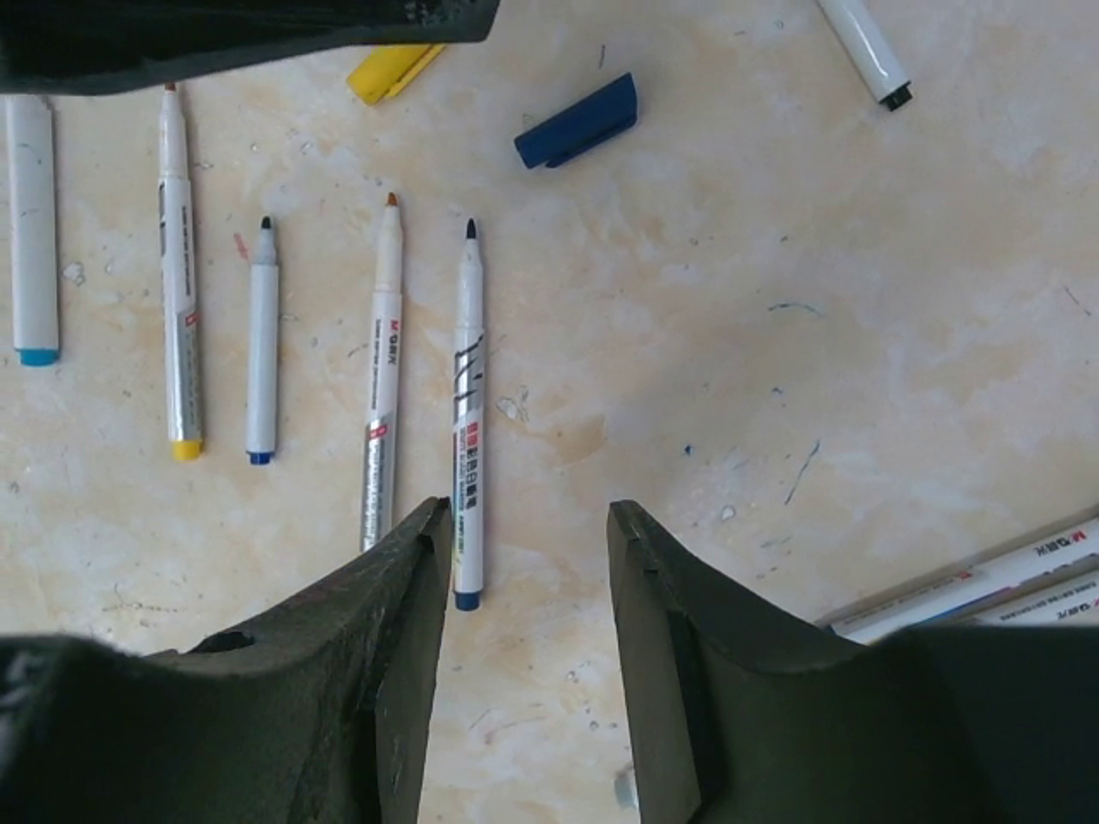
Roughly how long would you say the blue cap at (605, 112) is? 0.040 metres
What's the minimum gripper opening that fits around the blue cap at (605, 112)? 0.014 metres
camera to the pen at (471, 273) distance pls 0.225 metres
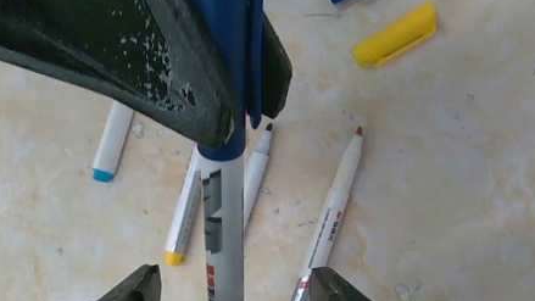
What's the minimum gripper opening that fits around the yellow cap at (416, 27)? 0.014 metres
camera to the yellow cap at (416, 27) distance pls 0.222 metres
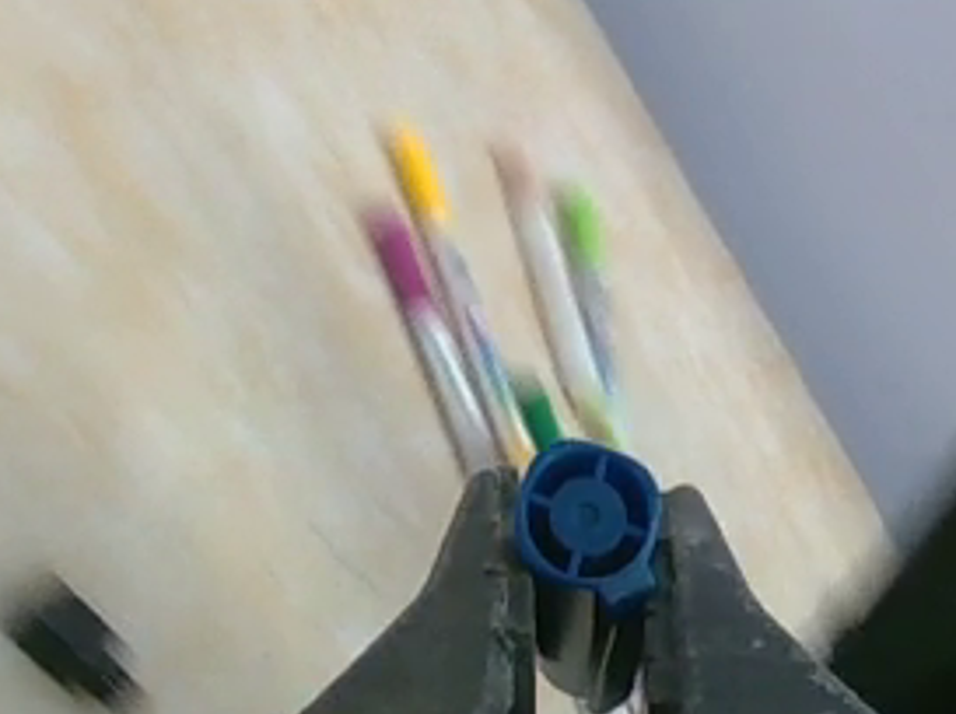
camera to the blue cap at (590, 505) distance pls 0.122 metres
